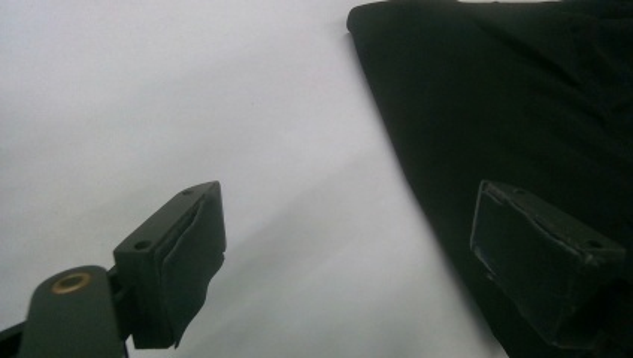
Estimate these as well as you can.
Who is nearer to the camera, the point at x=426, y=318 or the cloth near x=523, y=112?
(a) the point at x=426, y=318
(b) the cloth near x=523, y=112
a
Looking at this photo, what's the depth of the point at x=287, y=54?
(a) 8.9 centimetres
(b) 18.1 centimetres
b
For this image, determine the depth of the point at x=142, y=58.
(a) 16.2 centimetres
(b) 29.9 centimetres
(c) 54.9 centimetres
a
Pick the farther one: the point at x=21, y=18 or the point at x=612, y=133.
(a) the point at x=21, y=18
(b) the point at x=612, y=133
b
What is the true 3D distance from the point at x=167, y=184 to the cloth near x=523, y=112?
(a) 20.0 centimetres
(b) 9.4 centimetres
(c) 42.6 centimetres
a
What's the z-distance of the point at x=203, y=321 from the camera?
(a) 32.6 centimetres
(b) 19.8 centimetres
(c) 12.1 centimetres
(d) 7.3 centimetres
c
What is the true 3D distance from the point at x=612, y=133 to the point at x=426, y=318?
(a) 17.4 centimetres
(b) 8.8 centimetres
a
